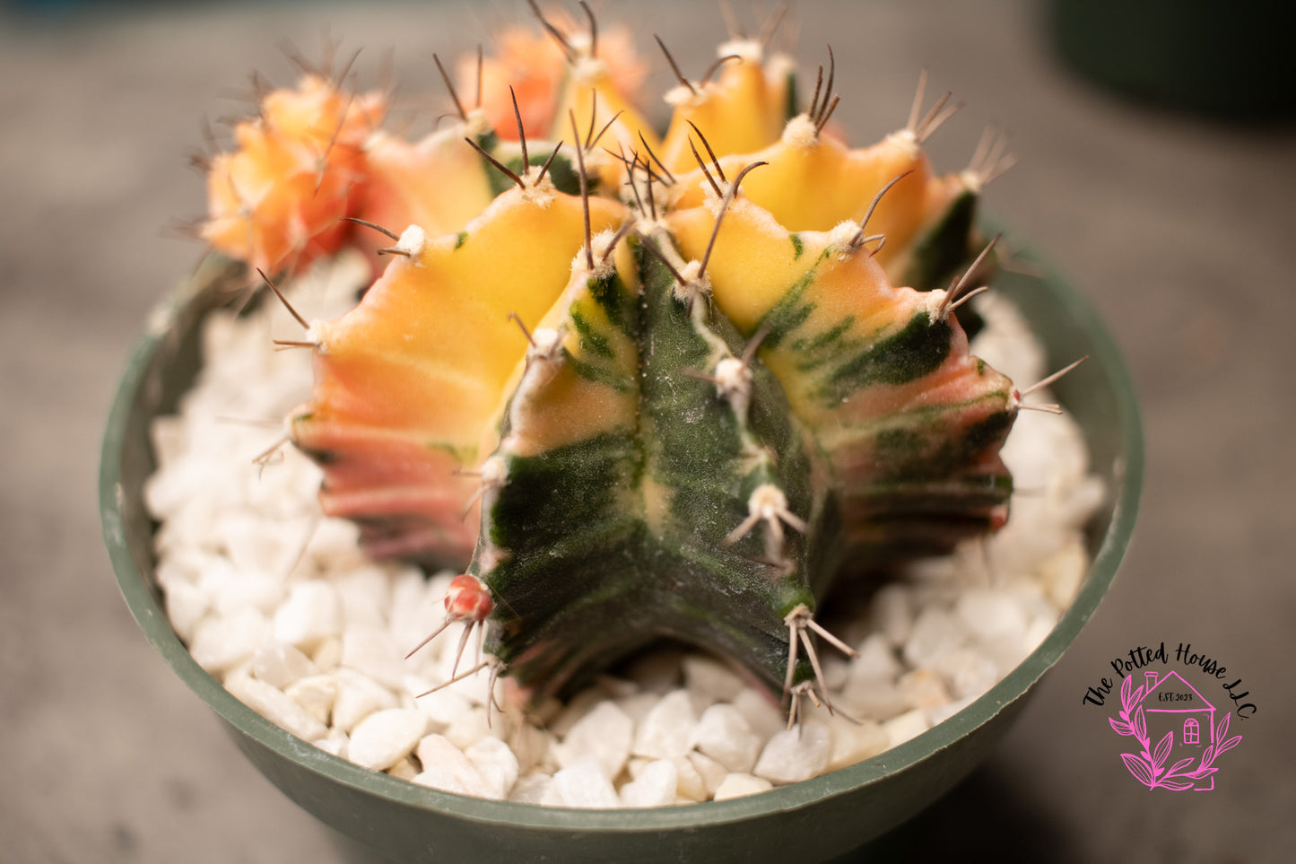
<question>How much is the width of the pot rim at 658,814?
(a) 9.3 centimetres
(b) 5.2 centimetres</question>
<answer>a</answer>
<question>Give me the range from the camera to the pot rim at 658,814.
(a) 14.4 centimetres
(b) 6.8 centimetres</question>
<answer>a</answer>
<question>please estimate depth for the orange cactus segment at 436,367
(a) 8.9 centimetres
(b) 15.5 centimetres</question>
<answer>b</answer>
